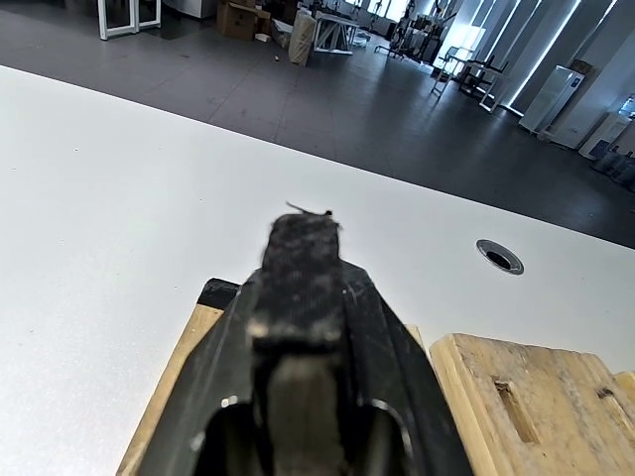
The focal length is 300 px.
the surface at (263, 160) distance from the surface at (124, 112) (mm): 165
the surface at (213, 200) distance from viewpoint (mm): 278
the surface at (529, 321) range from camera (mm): 289
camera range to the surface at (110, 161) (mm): 275
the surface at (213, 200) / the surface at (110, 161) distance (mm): 99
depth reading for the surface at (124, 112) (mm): 347
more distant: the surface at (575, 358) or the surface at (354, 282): surface at (575, 358)
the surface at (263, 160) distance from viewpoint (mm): 363
